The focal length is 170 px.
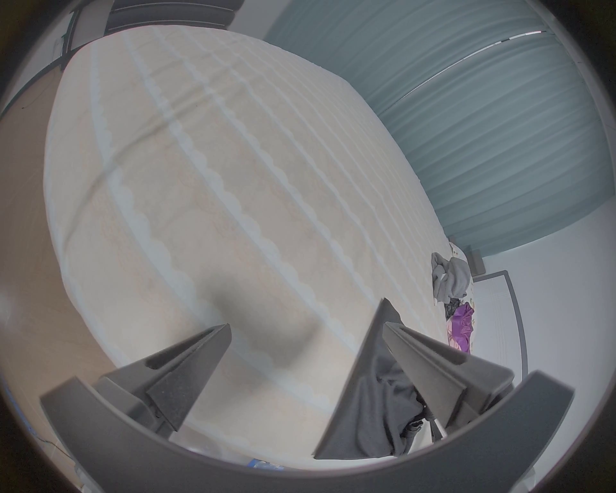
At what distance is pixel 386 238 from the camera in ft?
1.03

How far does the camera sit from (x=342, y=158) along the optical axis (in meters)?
0.31

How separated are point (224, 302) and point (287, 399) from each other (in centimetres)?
10.6

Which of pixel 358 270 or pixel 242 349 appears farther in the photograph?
pixel 358 270

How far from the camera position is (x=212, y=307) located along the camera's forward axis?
0.359ft

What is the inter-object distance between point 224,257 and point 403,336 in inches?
5.26

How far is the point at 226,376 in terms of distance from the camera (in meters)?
0.10

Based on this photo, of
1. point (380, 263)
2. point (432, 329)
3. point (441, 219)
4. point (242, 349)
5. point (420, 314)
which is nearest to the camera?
point (242, 349)

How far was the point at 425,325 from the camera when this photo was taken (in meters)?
0.34

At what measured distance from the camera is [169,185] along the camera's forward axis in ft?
0.36

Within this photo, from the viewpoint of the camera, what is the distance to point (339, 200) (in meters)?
0.25

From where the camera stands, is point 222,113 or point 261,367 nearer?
point 261,367

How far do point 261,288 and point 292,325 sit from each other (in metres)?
0.05

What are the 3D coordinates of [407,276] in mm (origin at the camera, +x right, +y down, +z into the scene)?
(224, 66, 337)

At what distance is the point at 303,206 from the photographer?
0.20 metres

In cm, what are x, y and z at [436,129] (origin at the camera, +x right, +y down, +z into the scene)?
(101.4, -92.4, 93.1)

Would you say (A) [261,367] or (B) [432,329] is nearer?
(A) [261,367]

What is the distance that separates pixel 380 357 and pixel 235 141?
328 millimetres

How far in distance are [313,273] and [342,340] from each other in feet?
0.28

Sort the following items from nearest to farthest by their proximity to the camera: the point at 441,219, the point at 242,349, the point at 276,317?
the point at 242,349 < the point at 276,317 < the point at 441,219

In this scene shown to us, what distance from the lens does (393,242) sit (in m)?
0.33

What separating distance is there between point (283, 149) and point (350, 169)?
159mm

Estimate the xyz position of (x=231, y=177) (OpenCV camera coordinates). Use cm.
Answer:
(-7.6, -6.9, 15.0)
